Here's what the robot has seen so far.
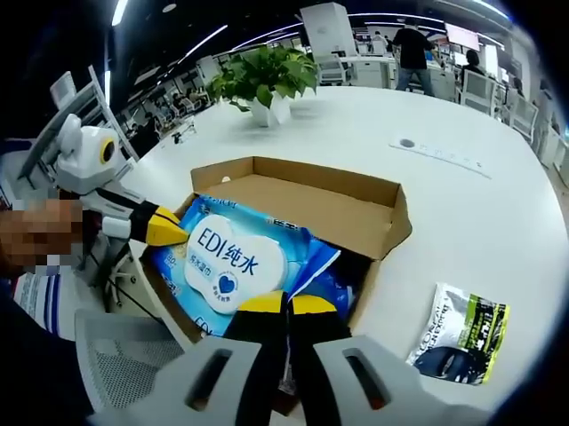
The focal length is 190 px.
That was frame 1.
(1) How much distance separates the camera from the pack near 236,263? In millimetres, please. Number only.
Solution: 142
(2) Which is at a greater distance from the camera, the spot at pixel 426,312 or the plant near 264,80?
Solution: plant near 264,80
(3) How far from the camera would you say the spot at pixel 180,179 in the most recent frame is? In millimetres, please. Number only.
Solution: 566
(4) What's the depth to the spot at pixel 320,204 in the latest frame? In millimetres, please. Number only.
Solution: 257
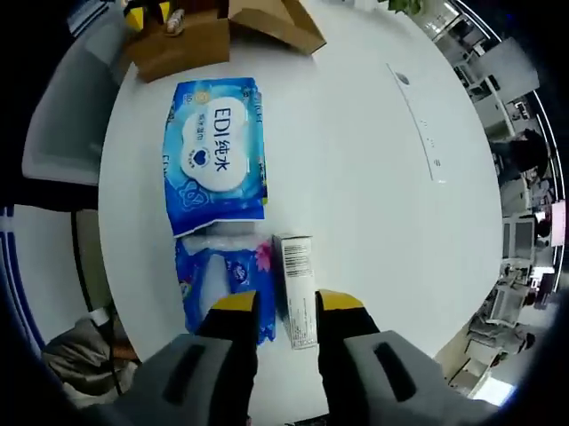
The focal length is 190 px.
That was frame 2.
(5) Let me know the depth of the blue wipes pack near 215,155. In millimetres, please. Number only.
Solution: 176
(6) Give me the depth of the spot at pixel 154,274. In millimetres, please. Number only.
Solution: 184
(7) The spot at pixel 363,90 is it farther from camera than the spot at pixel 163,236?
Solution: Yes
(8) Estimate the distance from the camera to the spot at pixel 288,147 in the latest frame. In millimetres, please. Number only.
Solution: 226
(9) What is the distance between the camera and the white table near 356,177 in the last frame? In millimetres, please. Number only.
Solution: 238
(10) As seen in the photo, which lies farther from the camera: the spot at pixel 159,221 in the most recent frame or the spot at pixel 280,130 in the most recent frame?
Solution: spot at pixel 280,130 in the most recent frame
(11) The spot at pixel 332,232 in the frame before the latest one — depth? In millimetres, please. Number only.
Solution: 186
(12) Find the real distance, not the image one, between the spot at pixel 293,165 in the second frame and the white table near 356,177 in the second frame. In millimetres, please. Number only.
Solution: 87
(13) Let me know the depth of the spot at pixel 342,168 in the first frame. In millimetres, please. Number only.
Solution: 371
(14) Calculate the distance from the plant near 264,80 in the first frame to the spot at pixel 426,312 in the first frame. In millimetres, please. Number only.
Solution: 656
